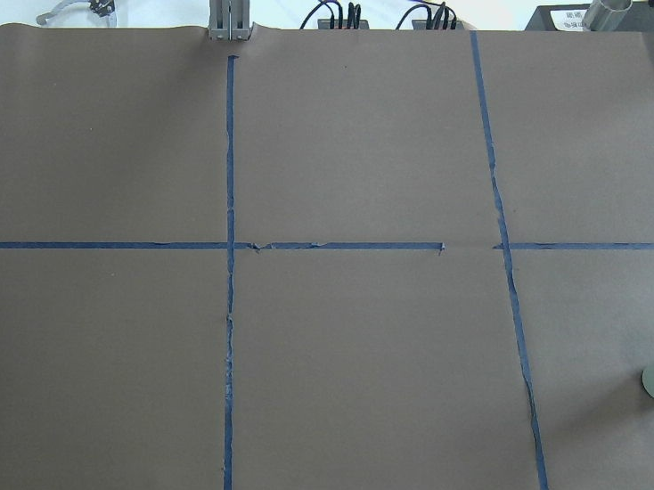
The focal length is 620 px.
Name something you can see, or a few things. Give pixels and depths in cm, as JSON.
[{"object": "aluminium frame post", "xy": [228, 20], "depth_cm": 99.1}, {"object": "silver metal cup", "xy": [601, 15], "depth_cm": 107.4}]
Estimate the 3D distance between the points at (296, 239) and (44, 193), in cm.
38.1
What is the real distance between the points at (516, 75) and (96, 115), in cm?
67.9
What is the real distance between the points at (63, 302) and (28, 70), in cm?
41.5
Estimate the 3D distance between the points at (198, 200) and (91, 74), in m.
0.29
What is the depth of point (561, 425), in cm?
80.9
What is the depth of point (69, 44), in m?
1.03
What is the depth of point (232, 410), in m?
0.81
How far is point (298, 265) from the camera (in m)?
0.89
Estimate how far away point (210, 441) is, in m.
0.80
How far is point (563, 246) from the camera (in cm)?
89.7
